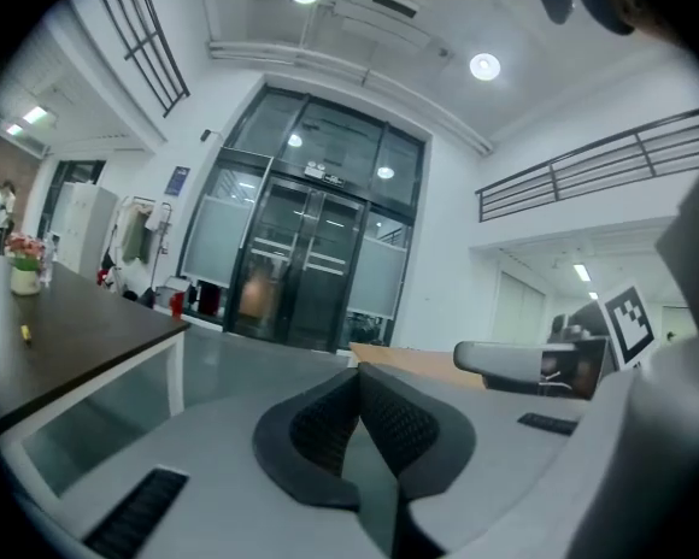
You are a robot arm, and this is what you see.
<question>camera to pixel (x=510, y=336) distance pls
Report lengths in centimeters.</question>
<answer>Around 344.6 cm.</answer>
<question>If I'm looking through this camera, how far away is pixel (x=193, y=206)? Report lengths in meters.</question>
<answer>The depth is 2.076 m.</answer>
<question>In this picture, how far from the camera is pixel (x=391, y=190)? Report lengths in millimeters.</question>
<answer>About 2977 mm from the camera.</answer>
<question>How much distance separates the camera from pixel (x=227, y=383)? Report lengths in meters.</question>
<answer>The depth is 1.224 m.</answer>
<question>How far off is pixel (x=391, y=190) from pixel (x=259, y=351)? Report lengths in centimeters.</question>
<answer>That's roughly 322.4 cm.</answer>
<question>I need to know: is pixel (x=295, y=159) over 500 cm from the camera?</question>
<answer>No.</answer>
